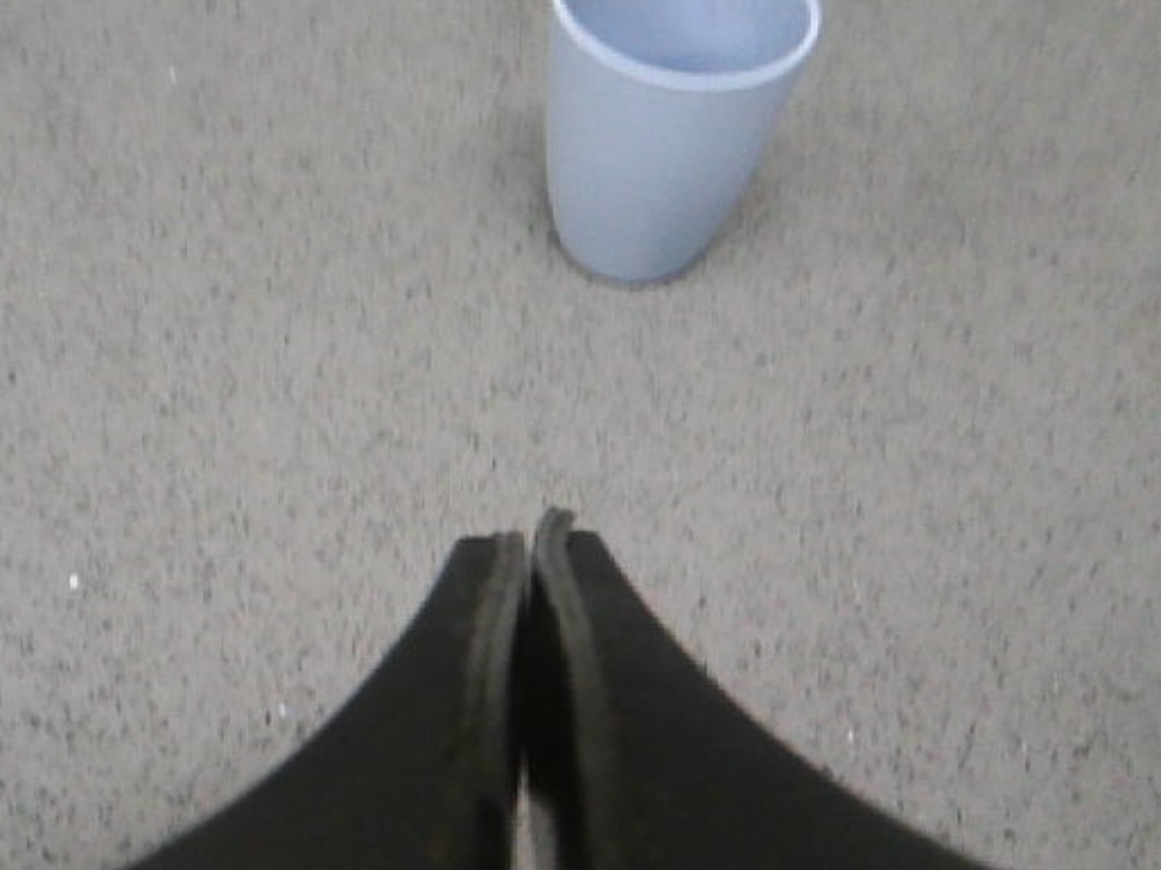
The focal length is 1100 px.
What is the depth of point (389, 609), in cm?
31.4
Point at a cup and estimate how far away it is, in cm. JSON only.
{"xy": [687, 21], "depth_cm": 36.8}
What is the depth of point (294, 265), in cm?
38.3
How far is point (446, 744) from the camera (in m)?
0.077
